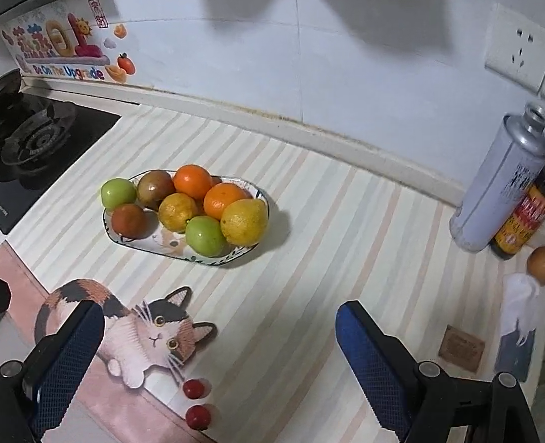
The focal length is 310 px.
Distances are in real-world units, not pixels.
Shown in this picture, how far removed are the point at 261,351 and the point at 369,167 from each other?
0.352m

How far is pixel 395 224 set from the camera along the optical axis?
47.4 cm

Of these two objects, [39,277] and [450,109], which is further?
[39,277]

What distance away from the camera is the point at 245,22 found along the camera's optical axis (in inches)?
16.64

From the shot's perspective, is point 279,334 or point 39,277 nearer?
point 279,334

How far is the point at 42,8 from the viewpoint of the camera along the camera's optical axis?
1.772 ft

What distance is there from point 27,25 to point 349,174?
1.066 m

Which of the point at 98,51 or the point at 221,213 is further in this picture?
the point at 98,51

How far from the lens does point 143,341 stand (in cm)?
38.1

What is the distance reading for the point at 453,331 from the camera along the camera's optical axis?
37.0cm

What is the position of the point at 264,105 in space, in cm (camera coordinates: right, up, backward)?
(-0.9, 21.7, -55.8)

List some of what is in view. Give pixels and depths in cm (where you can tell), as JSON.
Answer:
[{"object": "metal can", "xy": [498, 188]}, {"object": "yellow fruit", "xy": [244, 222], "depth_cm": 39.6}, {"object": "oval patterned plate", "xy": [145, 245], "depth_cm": 44.9}]

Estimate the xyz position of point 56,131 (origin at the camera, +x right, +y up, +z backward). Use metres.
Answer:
(-0.545, 0.236, -0.639)

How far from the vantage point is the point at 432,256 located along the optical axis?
1.438 ft

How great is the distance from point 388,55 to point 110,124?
2.070ft

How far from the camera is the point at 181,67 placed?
567 millimetres

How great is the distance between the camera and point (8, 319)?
1133 mm

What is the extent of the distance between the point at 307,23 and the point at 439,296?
0.431 meters
